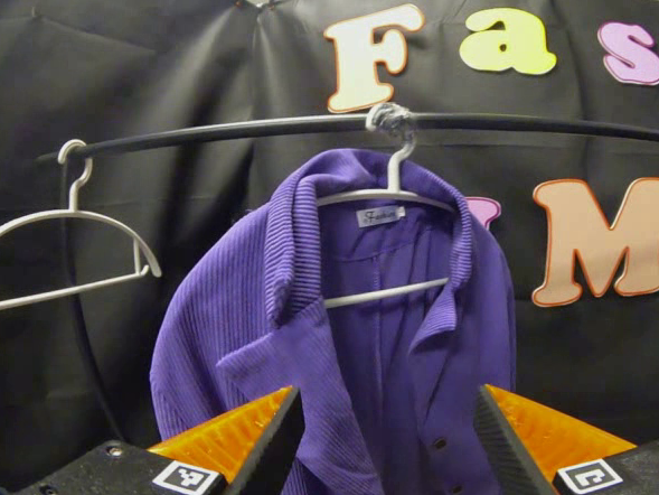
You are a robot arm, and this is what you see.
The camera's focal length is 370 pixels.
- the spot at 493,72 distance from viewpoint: 63.7 centimeters
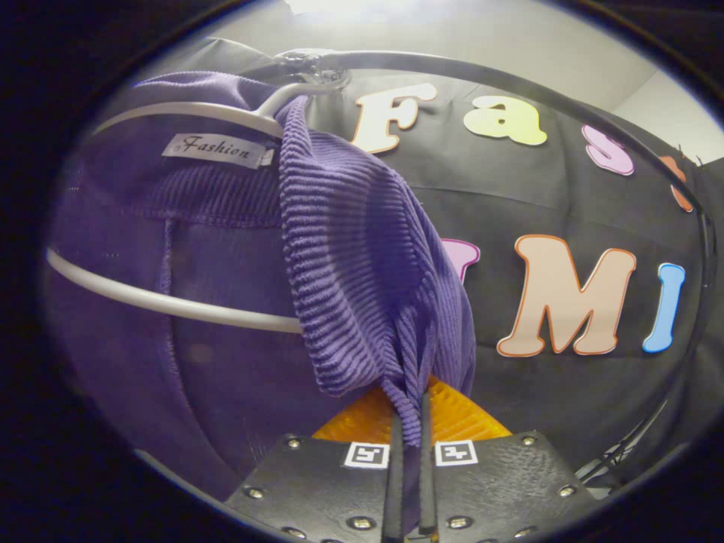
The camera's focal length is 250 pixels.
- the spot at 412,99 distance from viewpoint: 59.0 centimeters
